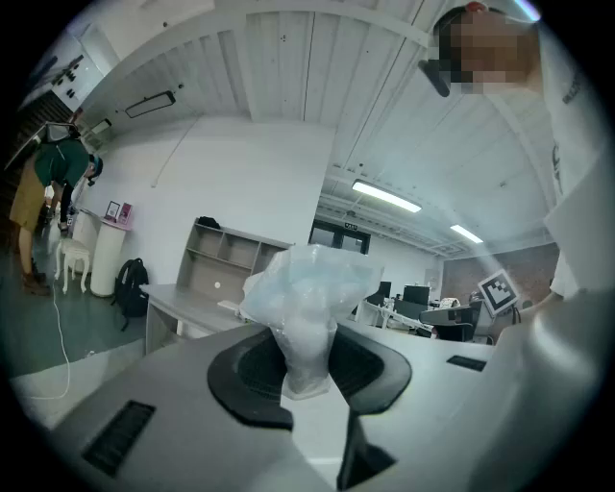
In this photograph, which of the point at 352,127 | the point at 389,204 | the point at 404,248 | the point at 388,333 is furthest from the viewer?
the point at 404,248

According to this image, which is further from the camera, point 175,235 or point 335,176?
point 335,176

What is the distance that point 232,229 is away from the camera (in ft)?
3.794

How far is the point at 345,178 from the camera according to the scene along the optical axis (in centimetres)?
217.3

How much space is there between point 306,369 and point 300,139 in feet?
6.037

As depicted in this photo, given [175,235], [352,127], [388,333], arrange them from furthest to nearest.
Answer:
1. [352,127]
2. [175,235]
3. [388,333]

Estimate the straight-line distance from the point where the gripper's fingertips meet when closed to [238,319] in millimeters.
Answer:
932

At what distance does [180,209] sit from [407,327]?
12.582ft

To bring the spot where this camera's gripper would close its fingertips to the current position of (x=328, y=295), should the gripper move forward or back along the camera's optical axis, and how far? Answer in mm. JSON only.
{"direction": "back", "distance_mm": 29}

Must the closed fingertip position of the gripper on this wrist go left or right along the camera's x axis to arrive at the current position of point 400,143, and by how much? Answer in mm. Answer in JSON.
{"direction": "right", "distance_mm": 1169}

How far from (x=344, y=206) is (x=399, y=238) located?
205.6 cm

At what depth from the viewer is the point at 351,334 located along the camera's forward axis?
0.075 m

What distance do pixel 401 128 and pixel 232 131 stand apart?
199.5 cm

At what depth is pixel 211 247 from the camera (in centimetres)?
112.4

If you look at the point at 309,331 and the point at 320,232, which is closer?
the point at 309,331

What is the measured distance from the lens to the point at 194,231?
1.044 meters

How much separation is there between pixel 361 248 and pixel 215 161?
387.4 cm

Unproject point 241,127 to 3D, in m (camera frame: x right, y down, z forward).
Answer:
(-0.794, -1.445, 1.387)

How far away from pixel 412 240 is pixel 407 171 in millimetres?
2668

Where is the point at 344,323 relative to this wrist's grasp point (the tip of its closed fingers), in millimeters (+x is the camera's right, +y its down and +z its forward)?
(18, 0, -20)

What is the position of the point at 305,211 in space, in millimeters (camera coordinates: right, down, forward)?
(-14, -295, 1252)

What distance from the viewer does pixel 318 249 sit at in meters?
0.088

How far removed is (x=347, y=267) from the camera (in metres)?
0.086

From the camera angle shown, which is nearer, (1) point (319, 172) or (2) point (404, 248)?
(1) point (319, 172)

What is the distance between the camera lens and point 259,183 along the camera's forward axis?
1262mm

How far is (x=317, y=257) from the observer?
0.086 meters

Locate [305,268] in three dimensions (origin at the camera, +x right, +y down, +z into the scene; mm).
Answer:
(-1, 14, 84)
